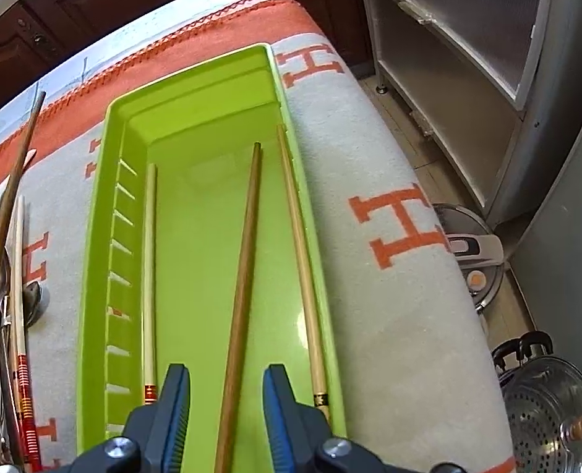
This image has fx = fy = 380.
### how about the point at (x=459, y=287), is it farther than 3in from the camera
Yes

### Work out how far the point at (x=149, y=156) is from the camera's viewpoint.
It's 25.7cm away.

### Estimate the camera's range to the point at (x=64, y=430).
Approximately 18.1cm.

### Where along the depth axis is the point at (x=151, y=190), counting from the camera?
That's 23.7cm.

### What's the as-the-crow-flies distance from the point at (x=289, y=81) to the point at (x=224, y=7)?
Around 17.2cm, point to point.

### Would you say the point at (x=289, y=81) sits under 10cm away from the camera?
No

